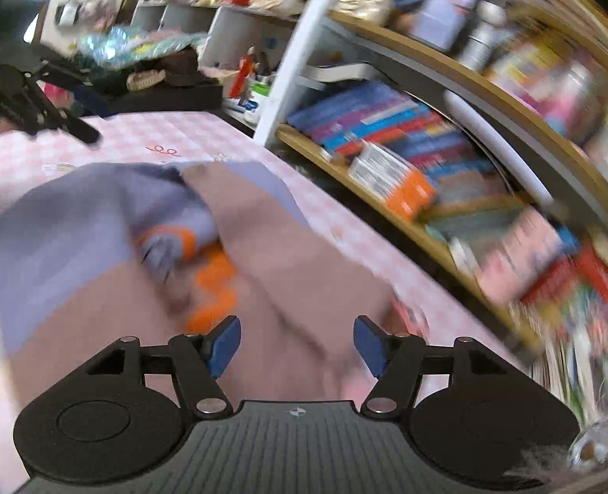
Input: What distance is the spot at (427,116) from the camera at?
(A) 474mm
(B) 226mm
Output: A
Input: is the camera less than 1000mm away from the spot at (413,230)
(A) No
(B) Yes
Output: B
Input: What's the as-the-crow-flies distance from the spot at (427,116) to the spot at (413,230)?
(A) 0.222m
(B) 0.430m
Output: A
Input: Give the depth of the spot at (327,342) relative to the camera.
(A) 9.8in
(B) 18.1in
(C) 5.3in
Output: A
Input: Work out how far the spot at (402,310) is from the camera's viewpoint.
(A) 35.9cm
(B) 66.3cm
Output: A
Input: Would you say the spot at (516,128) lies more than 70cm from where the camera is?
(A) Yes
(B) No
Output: B
